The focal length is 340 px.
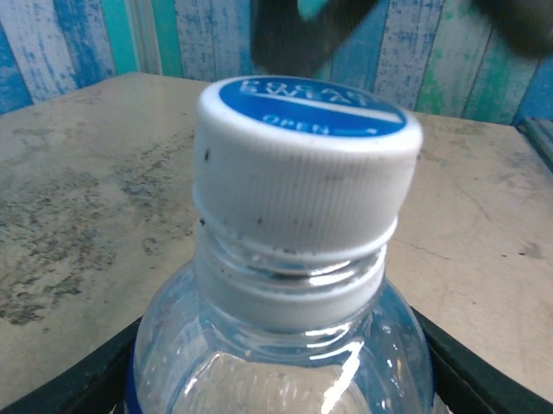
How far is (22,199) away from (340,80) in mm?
531

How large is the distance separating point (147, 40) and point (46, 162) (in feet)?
1.467

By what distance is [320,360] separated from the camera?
2.41 inches

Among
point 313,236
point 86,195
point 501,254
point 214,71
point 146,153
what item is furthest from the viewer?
point 214,71

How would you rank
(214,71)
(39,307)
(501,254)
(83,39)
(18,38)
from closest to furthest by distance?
(39,307) < (501,254) < (18,38) < (83,39) < (214,71)

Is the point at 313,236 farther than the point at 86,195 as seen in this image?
No

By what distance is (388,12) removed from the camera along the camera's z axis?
0.546 metres

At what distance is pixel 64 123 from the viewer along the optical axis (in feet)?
1.479

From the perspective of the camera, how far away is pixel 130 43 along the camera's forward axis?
68.4 centimetres

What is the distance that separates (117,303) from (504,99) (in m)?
0.645

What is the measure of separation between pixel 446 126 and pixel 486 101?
0.133 m

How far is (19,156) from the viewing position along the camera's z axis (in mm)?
370

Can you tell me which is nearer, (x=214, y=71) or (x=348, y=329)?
(x=348, y=329)

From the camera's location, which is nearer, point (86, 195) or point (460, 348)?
point (460, 348)

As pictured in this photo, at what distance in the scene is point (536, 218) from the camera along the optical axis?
31.6 centimetres

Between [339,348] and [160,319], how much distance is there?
0.038 meters

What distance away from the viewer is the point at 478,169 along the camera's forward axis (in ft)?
1.299

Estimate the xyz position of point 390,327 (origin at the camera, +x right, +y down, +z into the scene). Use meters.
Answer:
(0.024, 0.025, 0.070)

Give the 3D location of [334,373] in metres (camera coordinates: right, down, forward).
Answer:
(0.010, 0.030, 0.060)

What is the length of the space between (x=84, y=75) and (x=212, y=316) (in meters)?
0.676

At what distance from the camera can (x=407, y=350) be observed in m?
0.068

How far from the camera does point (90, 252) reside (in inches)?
9.91

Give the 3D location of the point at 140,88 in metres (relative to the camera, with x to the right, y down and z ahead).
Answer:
(-0.244, -0.212, 0.595)
